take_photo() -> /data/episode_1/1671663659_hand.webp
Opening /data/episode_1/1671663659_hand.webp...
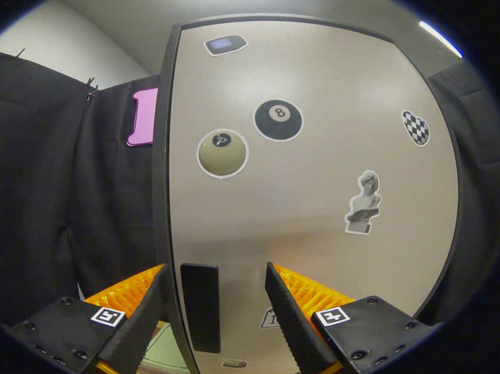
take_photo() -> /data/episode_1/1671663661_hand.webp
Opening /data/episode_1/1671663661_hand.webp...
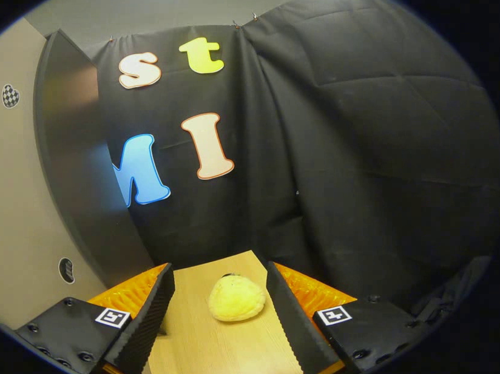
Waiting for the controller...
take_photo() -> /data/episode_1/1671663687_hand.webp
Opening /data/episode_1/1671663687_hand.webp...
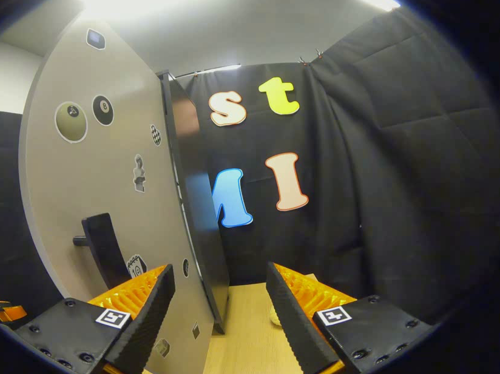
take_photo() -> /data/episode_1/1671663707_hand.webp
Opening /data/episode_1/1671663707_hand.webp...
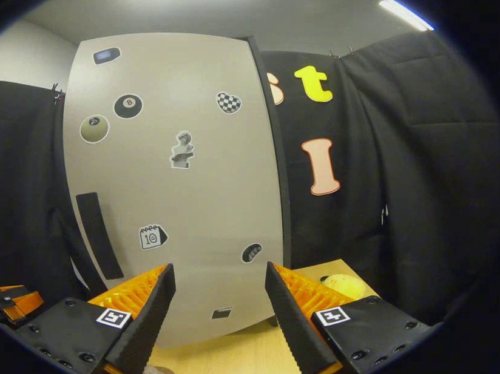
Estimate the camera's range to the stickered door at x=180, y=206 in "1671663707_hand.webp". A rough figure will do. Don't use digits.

twenty-seven centimetres

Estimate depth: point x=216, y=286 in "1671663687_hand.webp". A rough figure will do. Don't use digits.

forty-seven centimetres

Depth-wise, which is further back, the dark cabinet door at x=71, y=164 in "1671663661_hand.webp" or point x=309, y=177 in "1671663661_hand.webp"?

point x=309, y=177 in "1671663661_hand.webp"

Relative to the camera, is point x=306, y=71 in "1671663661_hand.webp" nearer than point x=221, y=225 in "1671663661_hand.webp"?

yes

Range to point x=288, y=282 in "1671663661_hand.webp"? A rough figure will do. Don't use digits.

eleven centimetres

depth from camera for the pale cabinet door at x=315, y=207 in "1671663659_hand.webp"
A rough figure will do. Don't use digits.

sixteen centimetres

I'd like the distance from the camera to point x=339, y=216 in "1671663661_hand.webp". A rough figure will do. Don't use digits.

sixty-nine centimetres

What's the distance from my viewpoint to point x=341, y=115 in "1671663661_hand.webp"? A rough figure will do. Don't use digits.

sixty centimetres

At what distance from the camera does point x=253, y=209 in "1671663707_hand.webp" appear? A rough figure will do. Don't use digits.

thirty-four centimetres

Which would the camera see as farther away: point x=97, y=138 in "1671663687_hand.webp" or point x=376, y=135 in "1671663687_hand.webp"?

point x=376, y=135 in "1671663687_hand.webp"

